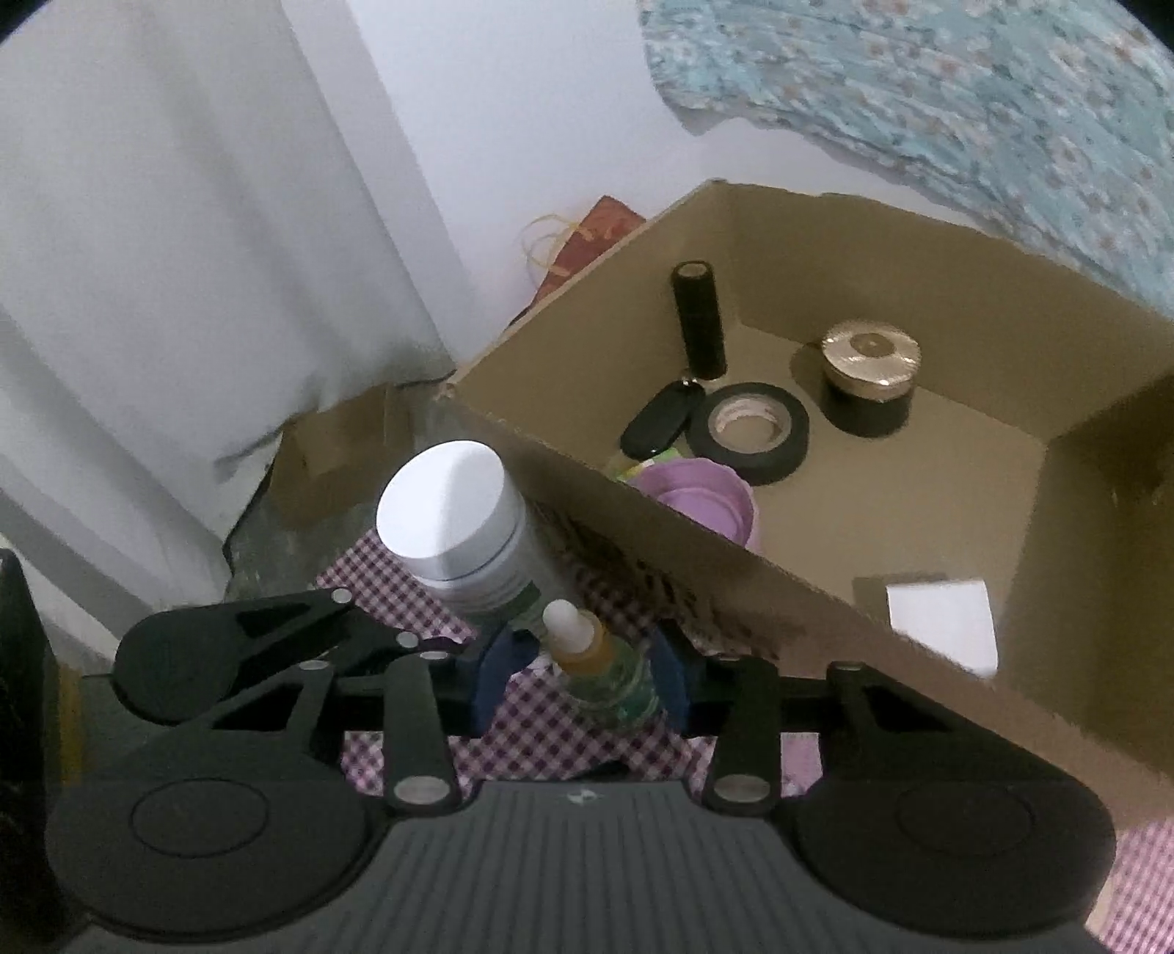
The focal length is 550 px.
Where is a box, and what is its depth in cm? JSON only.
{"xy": [1025, 475], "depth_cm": 22.7}
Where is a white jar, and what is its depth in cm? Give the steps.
Position in the image: (454, 518)
Edge pixels: (430, 592), (525, 504)
Apparent span = √((525 − 430)² + (592 − 504)²) = 129 px
Real span ≈ 4.6 cm
Distance = focal length × real span ÷ apparent span = 550 × 4.6 ÷ 129 = 19.6 cm
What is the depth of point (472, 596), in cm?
19.2
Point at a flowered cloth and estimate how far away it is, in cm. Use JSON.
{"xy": [963, 107], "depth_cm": 46.6}
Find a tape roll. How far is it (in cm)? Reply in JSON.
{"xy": [752, 428], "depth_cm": 29.0}
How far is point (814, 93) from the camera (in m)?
0.634
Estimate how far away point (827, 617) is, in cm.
14.0
